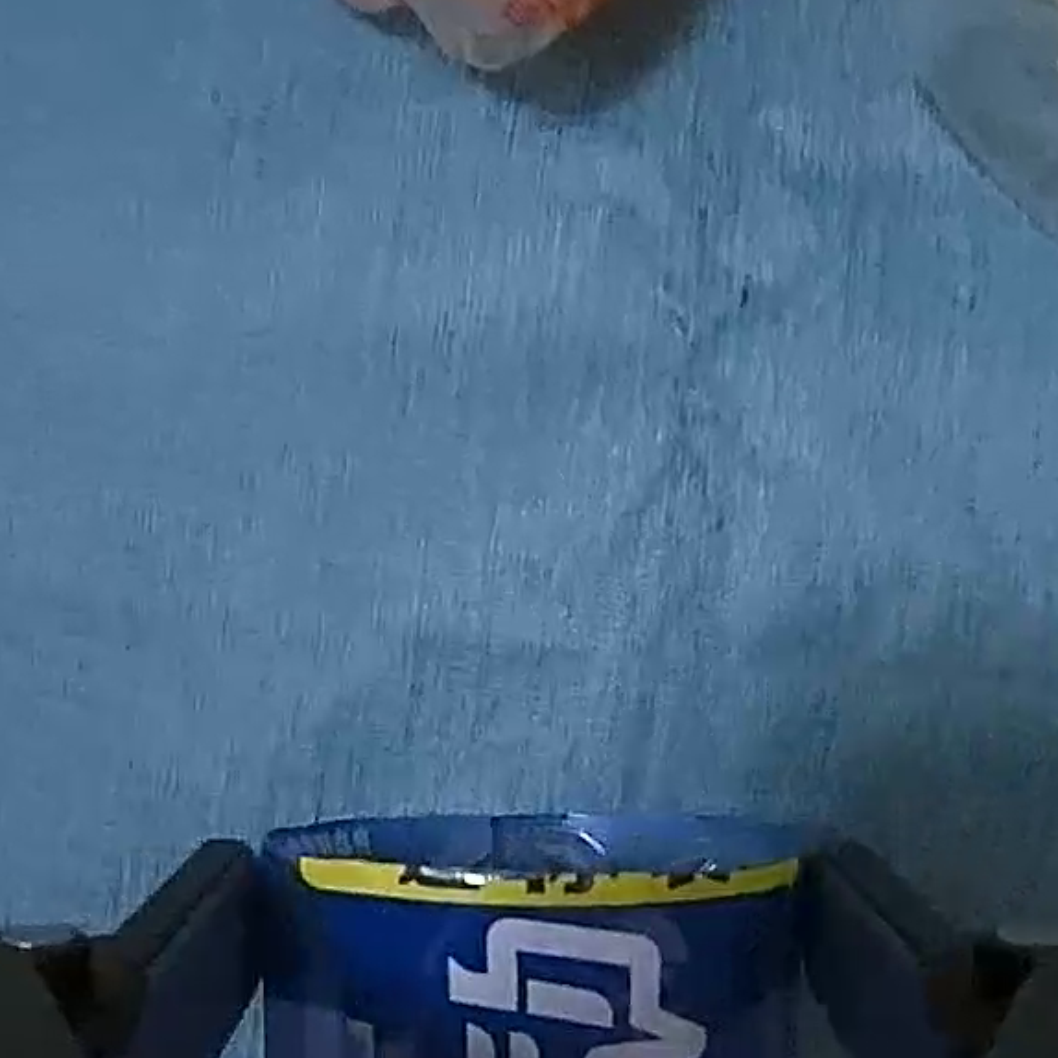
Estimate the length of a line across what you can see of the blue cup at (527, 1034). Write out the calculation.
True size ~ 5.2 cm
Endpoints: (264, 1034), (793, 1034)
Apparent size = 793 - 264 = 529 px
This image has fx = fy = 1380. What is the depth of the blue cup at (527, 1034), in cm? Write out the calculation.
Depth = focal length * true size / apparent size = 1380 * 5.2 / 529 = 13.6 cm
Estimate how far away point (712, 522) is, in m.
0.189
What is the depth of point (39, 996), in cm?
8.8
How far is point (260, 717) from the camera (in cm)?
20.2
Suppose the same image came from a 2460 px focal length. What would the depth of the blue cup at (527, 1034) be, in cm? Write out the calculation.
Depth = focal length * true size / apparent size = 2460 * 5.2 / 529 = 24.2 cm
